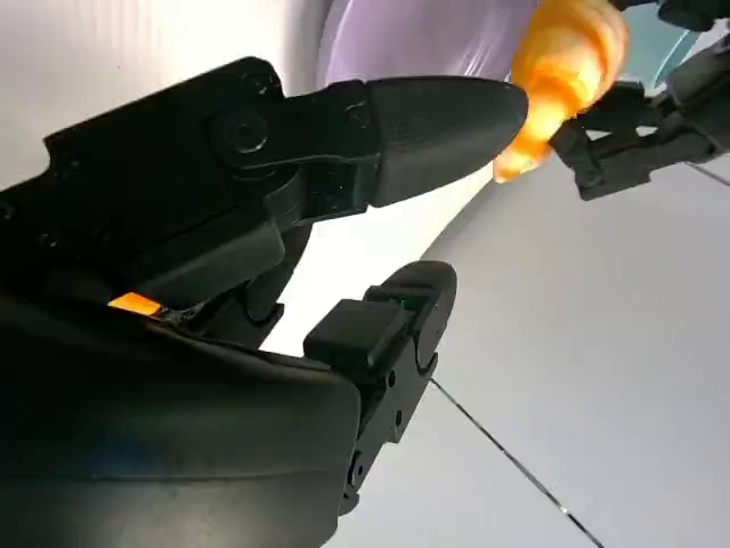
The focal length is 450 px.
Q: camera to the surface at <262, 212> distance pls
Answer in a sentence.
A: The surface at <262, 212> sits about 6.6 centimeters away.
Q: What depth does the camera see the surface at <492, 433> at? Answer in a sentence.
A: The depth is 51.1 centimeters.
Q: In terms of distance to the camera, which is greater: the surface at <638, 480> or the plate at <411, 35>? Answer in a sentence.
A: The surface at <638, 480> is further away.
Q: Which of the two, the surface at <211, 93> or the surface at <70, 46>, is further from the camera? Answer in a sentence.
A: It's the surface at <70, 46>.
